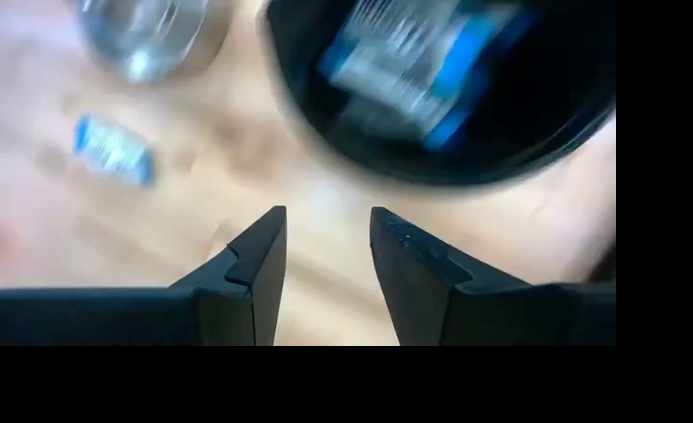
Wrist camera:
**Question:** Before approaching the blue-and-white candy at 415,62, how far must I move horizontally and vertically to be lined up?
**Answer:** Go 5.1 cm to the right and 5.1 cm up.

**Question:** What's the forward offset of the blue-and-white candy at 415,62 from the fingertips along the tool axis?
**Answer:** 9.2 cm ahead.

